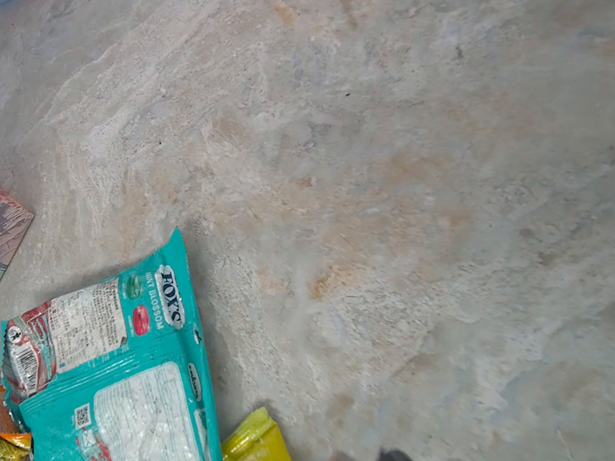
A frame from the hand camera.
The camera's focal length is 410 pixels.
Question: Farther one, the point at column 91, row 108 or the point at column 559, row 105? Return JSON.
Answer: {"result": "point at column 91, row 108"}

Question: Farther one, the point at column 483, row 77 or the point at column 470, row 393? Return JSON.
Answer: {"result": "point at column 483, row 77"}

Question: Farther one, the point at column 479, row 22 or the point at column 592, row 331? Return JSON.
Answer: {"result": "point at column 479, row 22"}

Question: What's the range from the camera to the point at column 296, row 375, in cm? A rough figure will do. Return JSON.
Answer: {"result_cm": 24}

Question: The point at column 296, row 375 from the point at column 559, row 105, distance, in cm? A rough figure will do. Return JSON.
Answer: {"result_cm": 19}

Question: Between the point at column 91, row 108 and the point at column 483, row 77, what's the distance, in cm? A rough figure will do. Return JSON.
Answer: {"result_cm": 29}

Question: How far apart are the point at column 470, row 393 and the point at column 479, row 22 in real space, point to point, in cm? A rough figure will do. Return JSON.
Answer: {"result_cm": 19}

